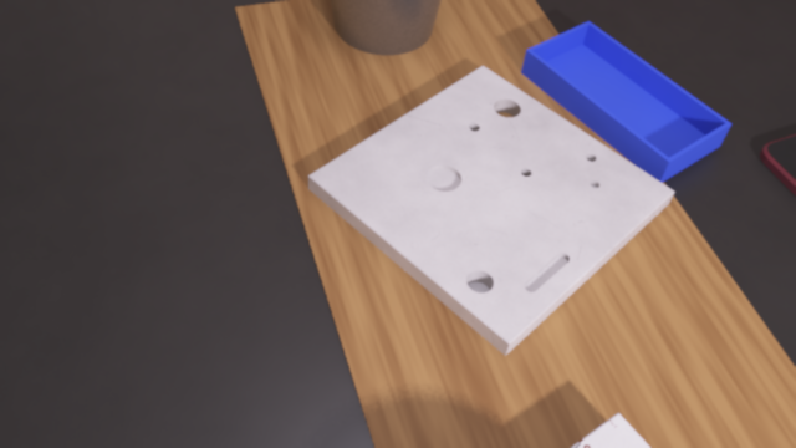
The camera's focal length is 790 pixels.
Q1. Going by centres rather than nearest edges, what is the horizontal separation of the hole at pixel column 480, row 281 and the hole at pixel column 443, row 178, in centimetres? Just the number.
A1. 7

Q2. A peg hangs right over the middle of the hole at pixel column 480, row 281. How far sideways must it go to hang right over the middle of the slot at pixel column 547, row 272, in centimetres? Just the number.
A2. 4

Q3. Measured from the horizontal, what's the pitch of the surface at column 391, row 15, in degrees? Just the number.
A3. 83

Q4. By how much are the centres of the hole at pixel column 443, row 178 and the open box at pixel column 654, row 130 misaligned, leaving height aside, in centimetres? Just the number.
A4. 14

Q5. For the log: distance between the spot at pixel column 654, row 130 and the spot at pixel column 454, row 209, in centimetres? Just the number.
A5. 16

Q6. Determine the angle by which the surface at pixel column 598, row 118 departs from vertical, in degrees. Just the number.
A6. 0

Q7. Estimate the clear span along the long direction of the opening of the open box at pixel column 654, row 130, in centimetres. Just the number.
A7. 12

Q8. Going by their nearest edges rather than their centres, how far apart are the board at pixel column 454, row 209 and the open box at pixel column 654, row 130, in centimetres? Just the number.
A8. 1

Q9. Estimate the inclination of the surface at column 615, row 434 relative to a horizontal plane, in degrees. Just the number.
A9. 0

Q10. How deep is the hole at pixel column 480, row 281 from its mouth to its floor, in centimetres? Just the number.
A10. 1

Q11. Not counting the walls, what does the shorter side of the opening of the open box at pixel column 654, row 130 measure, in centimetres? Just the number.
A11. 5

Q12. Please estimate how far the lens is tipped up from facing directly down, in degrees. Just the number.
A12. 40

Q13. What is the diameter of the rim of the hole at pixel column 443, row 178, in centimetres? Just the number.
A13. 2

